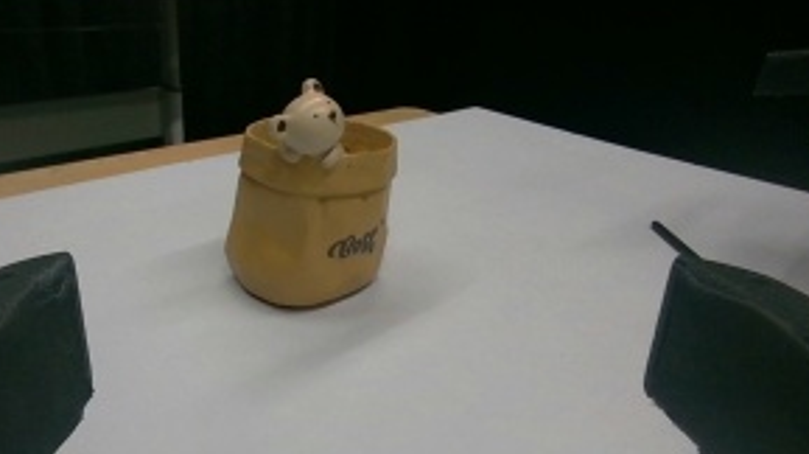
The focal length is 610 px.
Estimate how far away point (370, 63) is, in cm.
148.6
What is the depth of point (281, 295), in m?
0.297
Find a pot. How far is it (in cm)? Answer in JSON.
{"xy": [309, 219], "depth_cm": 27.9}
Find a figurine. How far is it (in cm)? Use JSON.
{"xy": [309, 119], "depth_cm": 25.1}
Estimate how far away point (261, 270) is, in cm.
29.4
